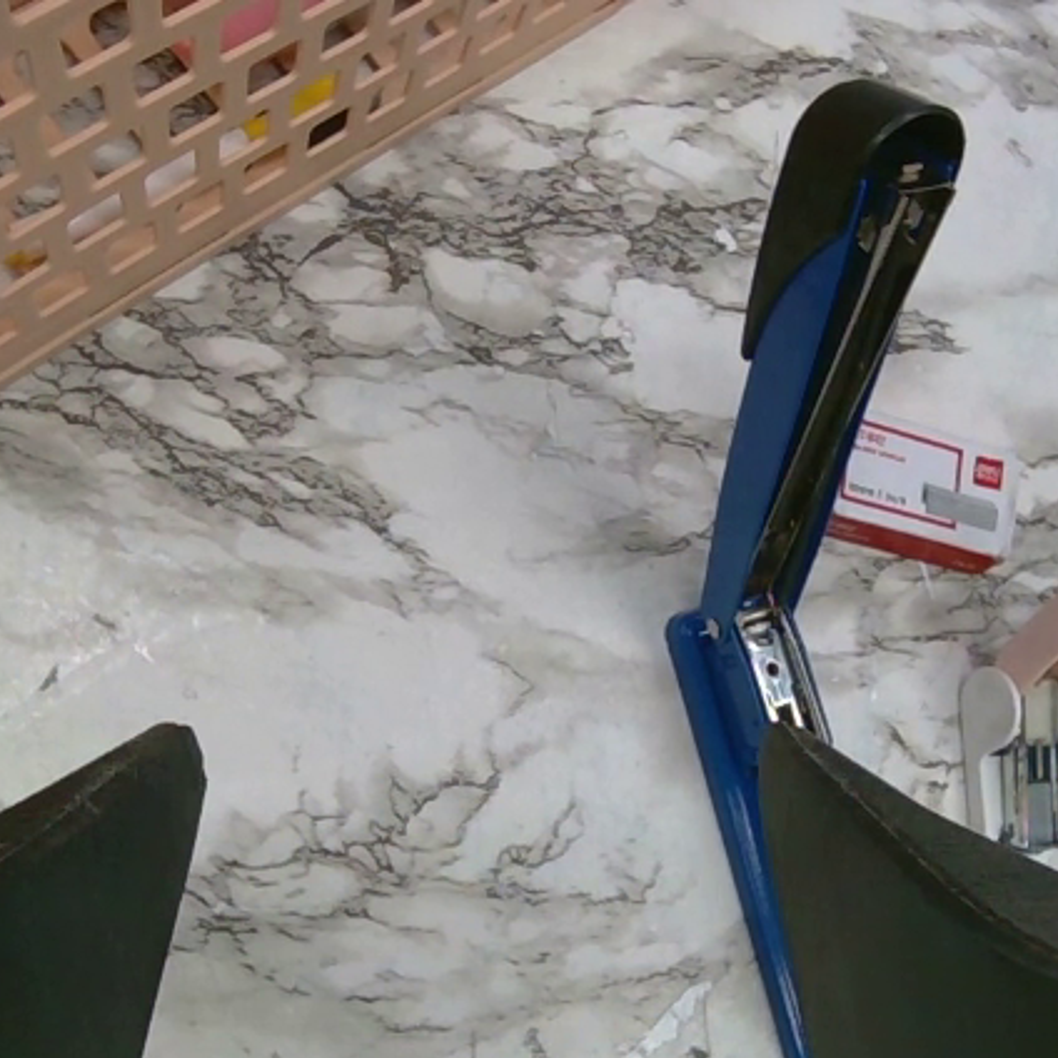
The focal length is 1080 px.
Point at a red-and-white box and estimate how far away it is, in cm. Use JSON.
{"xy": [926, 480], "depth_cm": 33.8}
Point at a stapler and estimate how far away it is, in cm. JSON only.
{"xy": [867, 173], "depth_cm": 20.1}
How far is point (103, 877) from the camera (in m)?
0.113
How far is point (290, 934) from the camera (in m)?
0.283
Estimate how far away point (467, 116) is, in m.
0.327
